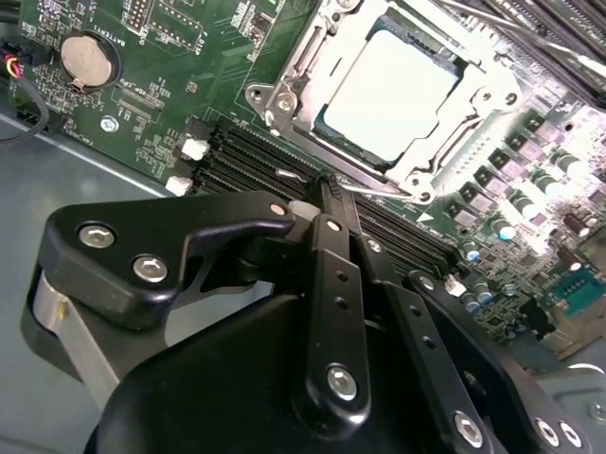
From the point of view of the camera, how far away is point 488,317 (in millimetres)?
232

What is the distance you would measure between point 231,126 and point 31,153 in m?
0.088

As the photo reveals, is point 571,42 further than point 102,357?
Yes

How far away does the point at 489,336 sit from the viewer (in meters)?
0.108

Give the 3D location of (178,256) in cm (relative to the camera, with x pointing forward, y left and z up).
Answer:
(8.0, 2.6, -0.7)

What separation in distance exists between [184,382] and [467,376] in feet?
0.246

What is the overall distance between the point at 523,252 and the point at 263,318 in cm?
18.0

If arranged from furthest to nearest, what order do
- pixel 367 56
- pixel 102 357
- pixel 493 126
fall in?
pixel 493 126 → pixel 367 56 → pixel 102 357

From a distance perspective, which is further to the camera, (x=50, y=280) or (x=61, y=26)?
(x=61, y=26)

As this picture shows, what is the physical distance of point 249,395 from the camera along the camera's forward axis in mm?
63

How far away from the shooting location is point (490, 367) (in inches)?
3.75

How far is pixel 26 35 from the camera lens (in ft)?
0.507

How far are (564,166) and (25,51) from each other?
236mm

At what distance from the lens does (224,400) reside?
2.39 inches

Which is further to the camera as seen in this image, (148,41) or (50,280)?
(148,41)

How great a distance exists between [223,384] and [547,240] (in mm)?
201

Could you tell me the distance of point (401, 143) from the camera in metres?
0.167

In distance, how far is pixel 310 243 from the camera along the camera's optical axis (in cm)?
11.0

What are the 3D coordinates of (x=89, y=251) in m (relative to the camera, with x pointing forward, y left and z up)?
(0.070, 0.040, -0.005)

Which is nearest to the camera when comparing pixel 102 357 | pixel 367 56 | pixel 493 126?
pixel 102 357

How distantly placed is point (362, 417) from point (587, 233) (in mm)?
197

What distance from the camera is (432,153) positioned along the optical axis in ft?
0.559

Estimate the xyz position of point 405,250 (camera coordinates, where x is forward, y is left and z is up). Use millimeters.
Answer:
(204, -56, -14)
